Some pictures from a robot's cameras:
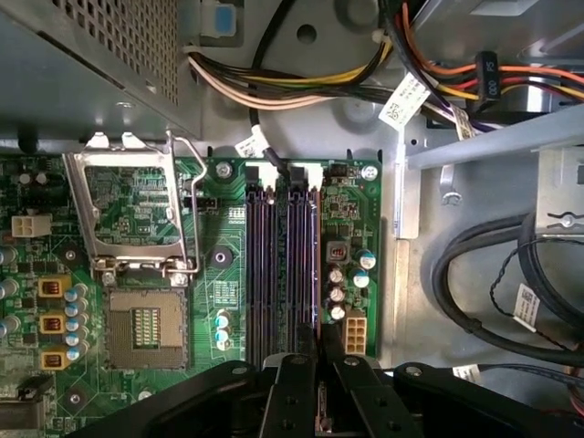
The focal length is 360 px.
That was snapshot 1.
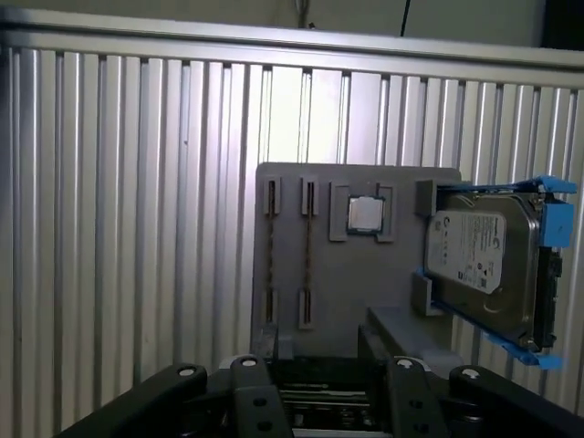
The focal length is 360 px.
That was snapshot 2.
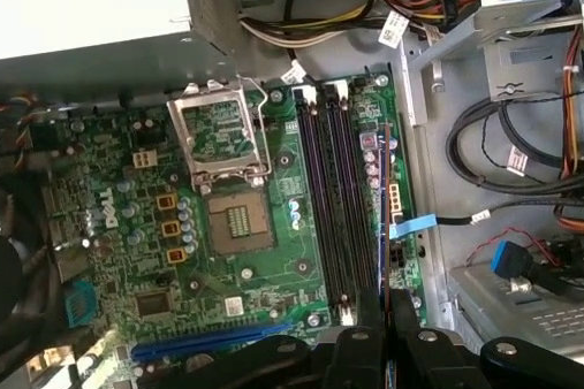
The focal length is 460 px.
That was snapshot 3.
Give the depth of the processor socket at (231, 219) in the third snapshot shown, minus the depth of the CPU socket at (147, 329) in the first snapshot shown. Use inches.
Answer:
4.9 inches
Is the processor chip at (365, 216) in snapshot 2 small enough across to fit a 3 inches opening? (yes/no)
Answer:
yes
